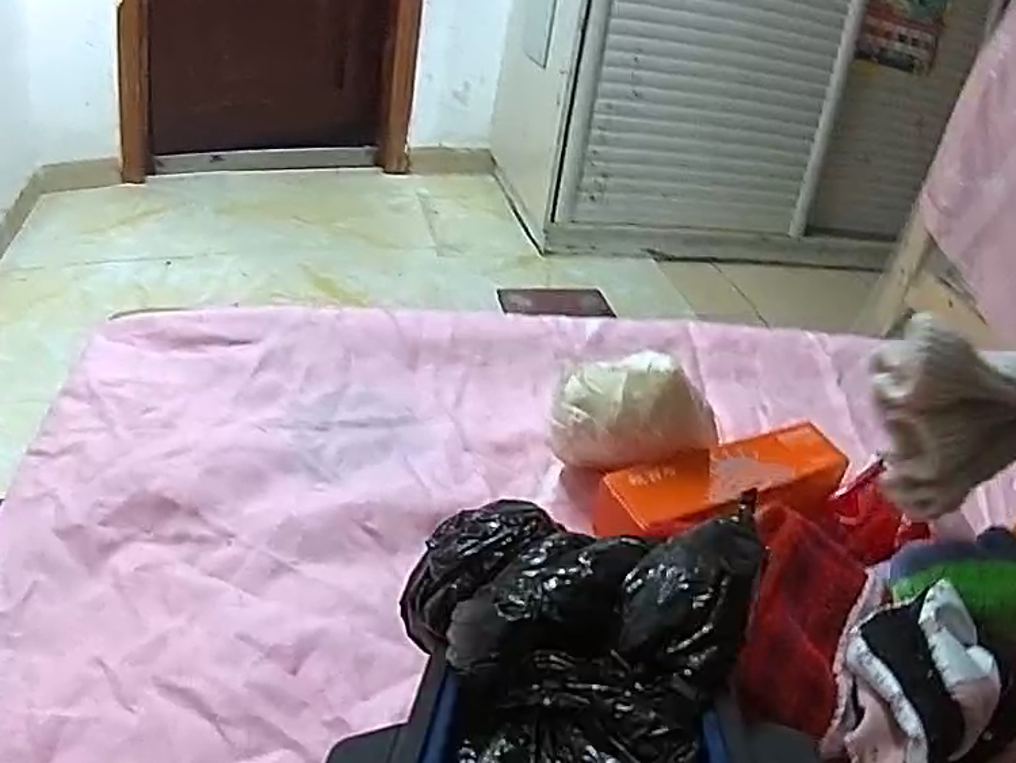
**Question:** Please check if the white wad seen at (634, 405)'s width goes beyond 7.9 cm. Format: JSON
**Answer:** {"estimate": false}

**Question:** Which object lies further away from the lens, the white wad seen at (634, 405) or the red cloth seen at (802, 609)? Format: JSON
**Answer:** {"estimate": "white wad"}

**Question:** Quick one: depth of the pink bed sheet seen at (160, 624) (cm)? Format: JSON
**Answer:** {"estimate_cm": 20.8}

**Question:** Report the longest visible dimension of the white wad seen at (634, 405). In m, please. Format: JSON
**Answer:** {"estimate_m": 0.052}

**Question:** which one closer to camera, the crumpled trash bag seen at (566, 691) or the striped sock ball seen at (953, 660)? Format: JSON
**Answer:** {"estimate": "crumpled trash bag"}

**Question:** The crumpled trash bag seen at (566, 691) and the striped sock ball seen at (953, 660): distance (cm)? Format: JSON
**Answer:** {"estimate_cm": 9.8}

